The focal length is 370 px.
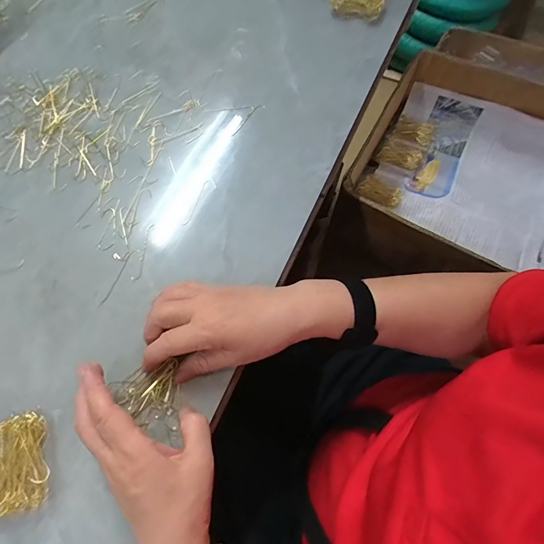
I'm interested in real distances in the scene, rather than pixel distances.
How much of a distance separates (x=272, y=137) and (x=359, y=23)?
262mm

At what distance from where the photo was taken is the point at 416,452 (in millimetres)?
263

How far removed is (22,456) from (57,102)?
0.395m

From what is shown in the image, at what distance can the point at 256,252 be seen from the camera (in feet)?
1.245

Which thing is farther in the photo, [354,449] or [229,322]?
[354,449]

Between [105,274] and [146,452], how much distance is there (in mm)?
186

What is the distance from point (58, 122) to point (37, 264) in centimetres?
18.8

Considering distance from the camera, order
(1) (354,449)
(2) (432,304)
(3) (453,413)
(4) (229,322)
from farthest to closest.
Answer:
(1) (354,449) > (2) (432,304) > (4) (229,322) > (3) (453,413)

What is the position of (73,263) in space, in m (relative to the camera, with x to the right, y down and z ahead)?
(-0.201, -0.009, 0.370)

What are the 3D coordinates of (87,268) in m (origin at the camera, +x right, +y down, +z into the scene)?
(-0.186, -0.003, 0.369)

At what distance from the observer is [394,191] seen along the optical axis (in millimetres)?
642

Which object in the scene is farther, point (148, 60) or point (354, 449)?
point (148, 60)

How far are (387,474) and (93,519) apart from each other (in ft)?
0.769

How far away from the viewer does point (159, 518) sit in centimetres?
24.3

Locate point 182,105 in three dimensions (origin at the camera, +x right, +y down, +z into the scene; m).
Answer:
(-0.113, -0.210, 0.460)

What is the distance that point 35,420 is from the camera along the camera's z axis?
0.990ft

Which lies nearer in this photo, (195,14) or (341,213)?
(195,14)

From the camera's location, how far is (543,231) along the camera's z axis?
0.623 m

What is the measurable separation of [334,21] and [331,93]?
153 millimetres

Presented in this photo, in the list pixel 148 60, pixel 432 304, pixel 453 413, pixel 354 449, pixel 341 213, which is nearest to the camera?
pixel 453 413

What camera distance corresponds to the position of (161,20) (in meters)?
0.522

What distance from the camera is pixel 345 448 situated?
384 mm

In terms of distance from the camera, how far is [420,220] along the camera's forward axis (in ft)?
2.125
